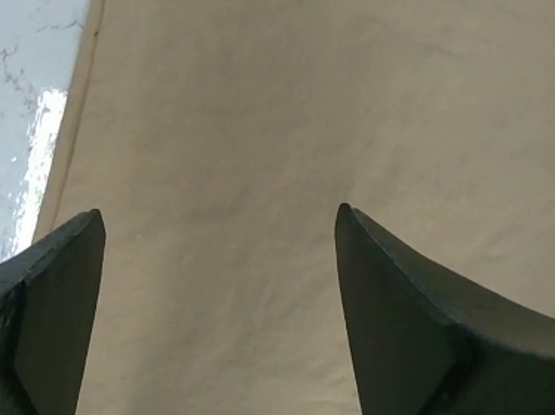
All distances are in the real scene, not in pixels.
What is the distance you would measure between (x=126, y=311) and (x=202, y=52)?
0.496 feet

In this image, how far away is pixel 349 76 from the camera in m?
0.335

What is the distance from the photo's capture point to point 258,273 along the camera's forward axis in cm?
34.2

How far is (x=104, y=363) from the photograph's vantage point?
1.079 ft

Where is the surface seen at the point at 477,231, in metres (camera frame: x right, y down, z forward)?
(0.121, 0.014, 0.371)

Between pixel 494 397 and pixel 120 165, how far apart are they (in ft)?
0.889

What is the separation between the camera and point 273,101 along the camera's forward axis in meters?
0.326

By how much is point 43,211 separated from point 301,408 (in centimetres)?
19.2

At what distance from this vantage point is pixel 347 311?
0.469 ft

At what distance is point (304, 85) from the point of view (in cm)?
32.9

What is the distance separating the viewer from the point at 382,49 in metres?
0.337

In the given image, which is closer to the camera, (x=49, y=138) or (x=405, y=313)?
(x=405, y=313)

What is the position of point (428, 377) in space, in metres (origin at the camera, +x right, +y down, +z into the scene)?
(0.021, 0.024, 0.088)

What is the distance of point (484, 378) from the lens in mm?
70

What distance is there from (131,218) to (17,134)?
0.250ft

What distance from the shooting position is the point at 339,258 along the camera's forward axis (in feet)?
0.497

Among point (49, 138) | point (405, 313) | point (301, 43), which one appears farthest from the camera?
point (301, 43)

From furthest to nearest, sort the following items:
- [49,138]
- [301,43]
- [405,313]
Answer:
1. [301,43]
2. [49,138]
3. [405,313]

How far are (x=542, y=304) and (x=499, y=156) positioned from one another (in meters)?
0.101

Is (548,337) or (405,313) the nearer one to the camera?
(548,337)

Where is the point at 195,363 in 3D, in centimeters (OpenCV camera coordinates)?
(-4.8, 9.0, 34.2)

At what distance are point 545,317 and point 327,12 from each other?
0.269 meters

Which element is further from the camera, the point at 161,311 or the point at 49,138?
the point at 161,311
